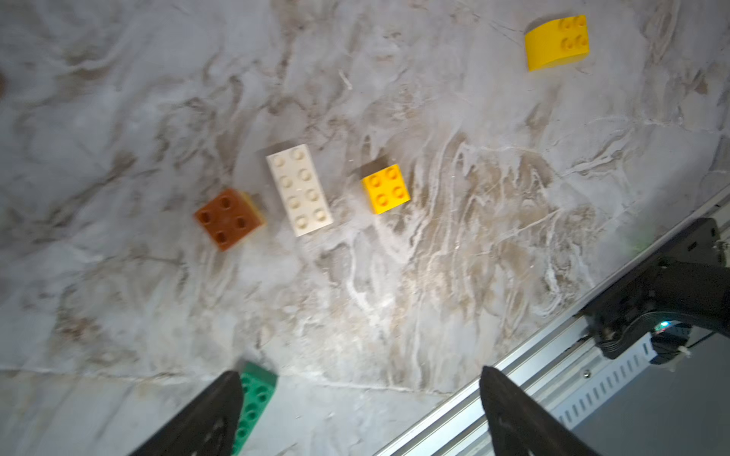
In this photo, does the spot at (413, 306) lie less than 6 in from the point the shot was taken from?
nope

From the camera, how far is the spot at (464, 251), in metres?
About 0.260 m.

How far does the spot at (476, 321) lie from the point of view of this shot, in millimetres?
That's 270 mm.

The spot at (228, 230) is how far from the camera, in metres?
About 0.182 m from the camera.

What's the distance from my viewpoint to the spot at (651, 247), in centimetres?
It's 30.3 cm away.

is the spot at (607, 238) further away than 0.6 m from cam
nope

